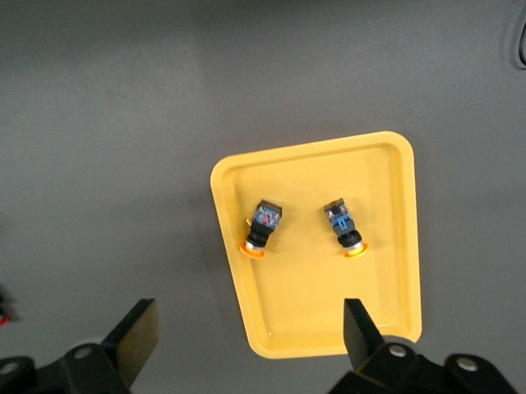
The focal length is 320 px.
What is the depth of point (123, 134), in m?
0.46
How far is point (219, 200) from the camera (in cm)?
43.9
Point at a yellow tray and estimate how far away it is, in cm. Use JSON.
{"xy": [292, 290], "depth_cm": 50.6}
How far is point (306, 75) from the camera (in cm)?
41.2
